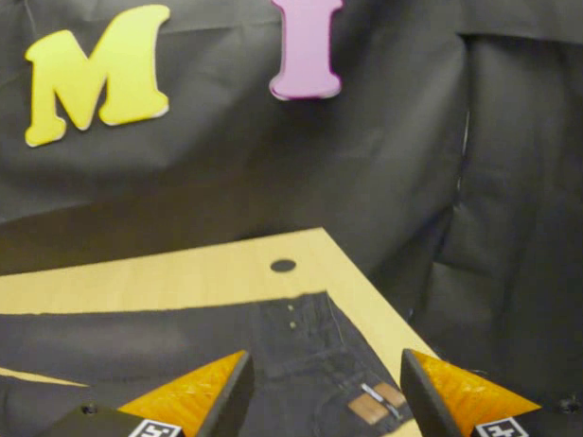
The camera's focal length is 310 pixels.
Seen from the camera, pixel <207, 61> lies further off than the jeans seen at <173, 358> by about 16cm.
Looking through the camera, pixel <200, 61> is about 53cm away.
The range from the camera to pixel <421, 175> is 75cm.
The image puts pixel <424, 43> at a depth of 64cm.
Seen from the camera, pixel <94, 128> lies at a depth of 51cm.
